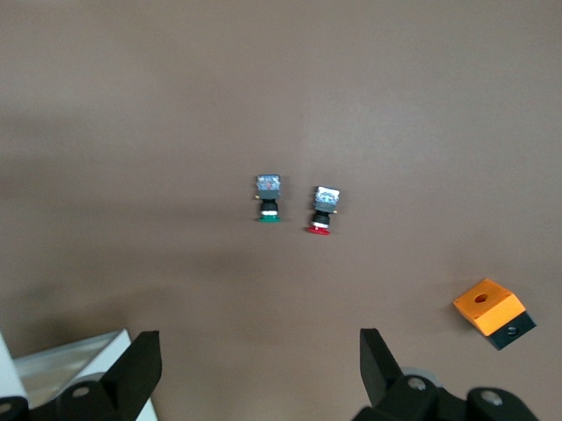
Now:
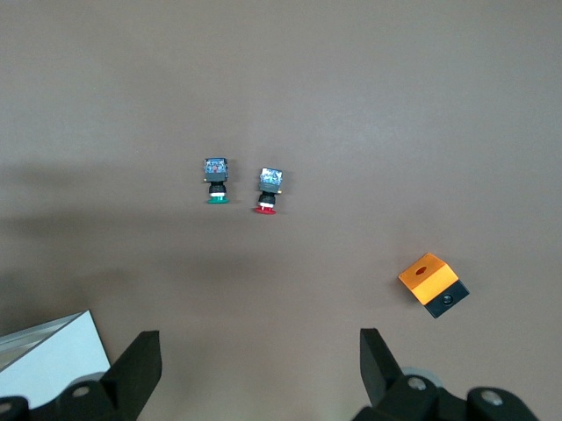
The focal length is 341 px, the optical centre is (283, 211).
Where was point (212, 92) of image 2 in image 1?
[267, 105]
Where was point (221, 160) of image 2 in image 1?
[275, 176]
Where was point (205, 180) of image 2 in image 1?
[256, 197]
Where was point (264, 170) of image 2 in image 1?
[320, 189]
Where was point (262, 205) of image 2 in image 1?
[315, 225]
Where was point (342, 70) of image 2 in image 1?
[404, 87]
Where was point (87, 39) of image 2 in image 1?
[138, 47]
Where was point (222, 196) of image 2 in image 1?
[275, 214]
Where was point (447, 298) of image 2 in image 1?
[512, 330]
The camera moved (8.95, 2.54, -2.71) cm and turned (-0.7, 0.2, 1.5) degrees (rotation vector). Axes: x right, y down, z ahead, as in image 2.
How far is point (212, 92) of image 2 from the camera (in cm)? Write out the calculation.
Match in image 1: (267, 105)
Lens distortion: small
Without the rotation = (267, 105) rotated by (0.7, -0.2, -1.5) degrees = (263, 101)
Parallax in x = 263 − 212 = 51 px
Pixels from centre = 263 − 283 = -20 px
Depth = (focal length × move right − pixels from centre × move ahead) ÷ parallax = (341 × 8.95 − (-20) × (-2.71)) ÷ 51 = (3051.95 − 54.2) ÷ 51 = 2997.75 ÷ 51 = 58.8 cm
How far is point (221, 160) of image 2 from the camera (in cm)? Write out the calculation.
Match in image 1: (275, 176)
Lens distortion: small
Without the rotation = (275, 176) rotated by (0.7, -0.2, -1.5) degrees = (273, 172)
Parallax in x = 273 − 221 = 52 px
Pixels from centre = 273 − 283 = -10 px
Depth = (focal length × move right − pixels from centre × move ahead) ÷ parallax = (341 × 8.95 − (-10) × (-2.71)) ÷ 52 = (3051.95 − 27.1) ÷ 52 = 3024.85 ÷ 52 = 58.2 cm
